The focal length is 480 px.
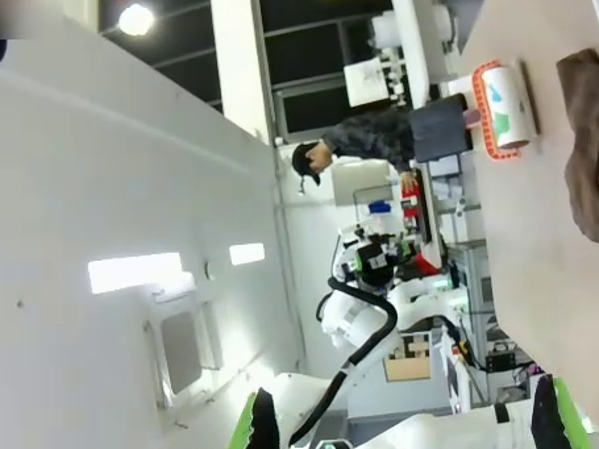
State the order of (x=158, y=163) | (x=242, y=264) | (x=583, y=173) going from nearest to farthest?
1. (x=583, y=173)
2. (x=158, y=163)
3. (x=242, y=264)

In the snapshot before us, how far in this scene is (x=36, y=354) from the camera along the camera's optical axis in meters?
1.881

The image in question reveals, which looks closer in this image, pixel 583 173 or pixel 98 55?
pixel 583 173

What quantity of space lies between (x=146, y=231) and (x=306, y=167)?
45.08 inches

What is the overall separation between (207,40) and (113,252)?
4520mm

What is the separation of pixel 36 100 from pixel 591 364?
97.45 inches

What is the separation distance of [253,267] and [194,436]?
218.0cm

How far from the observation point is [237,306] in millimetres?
4342

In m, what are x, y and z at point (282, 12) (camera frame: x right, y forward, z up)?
(-0.250, 6.355, 2.997)

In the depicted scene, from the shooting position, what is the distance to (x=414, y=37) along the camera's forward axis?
1823 mm

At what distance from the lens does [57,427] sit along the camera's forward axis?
189.1cm

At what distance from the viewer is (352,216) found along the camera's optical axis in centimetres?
625.7

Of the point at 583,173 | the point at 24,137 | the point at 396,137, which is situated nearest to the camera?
the point at 583,173

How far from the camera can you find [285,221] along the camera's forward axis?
6.318m

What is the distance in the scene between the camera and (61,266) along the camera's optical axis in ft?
7.143

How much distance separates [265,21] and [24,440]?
6098 mm

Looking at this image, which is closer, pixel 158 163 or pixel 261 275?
pixel 158 163

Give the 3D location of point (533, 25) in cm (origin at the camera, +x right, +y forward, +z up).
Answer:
(27.5, 49.2, 24.0)

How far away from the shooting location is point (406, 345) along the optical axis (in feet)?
10.328

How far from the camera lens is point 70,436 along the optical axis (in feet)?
6.417

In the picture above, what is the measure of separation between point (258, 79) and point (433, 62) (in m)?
4.753

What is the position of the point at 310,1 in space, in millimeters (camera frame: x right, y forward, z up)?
(135, 6279, 3132)

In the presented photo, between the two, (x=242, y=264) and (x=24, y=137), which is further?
(x=242, y=264)
